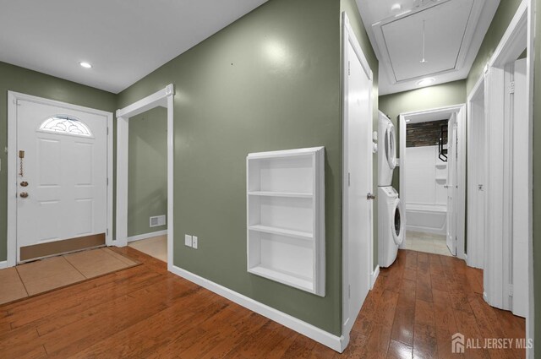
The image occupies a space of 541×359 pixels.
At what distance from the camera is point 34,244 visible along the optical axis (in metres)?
2.95

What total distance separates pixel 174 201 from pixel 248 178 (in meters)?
1.28

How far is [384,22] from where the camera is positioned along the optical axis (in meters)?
1.96

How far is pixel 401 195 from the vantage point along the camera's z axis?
11.5 feet

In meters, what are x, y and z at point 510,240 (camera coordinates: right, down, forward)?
(1.92, 0.49, 1.79)

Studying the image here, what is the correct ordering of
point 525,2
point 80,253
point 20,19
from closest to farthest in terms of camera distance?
point 525,2, point 20,19, point 80,253

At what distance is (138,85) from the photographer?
3.20 m

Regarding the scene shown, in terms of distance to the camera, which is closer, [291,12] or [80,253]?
[291,12]

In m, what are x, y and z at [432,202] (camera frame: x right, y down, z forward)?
(3.58, 0.51, 4.96)

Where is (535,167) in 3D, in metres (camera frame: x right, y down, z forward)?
(1.37, -0.06, 1.16)

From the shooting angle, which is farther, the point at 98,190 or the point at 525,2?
the point at 98,190

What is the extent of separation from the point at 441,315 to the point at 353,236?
100 cm

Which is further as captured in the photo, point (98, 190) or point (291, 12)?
point (98, 190)

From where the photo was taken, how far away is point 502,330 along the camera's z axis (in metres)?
1.59

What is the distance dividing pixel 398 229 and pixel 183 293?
110 inches

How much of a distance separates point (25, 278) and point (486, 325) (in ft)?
14.2

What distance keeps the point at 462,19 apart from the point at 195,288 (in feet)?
11.3

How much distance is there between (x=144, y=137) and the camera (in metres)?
3.98

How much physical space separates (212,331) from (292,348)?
585 millimetres

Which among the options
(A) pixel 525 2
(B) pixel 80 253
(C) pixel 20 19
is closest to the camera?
(A) pixel 525 2

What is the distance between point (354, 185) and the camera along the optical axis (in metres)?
1.69

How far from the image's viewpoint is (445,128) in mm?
4629

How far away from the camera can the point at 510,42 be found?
61.6 inches
